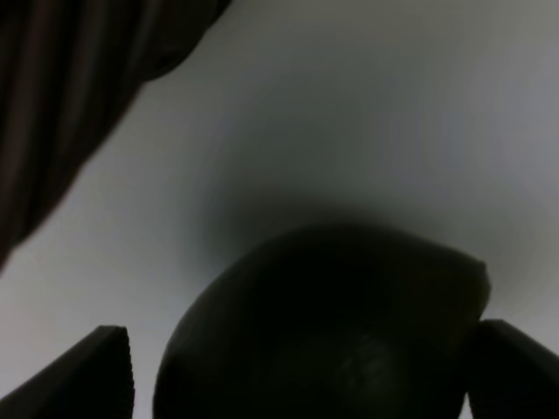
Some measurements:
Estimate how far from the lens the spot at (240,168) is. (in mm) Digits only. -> 143
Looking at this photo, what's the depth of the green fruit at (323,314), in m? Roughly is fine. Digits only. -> 0.10
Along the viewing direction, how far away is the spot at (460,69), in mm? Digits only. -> 127
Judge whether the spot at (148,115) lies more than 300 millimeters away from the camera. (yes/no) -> No.
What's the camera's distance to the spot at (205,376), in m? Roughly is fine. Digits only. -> 0.10
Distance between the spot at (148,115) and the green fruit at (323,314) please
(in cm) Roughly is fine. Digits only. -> 8
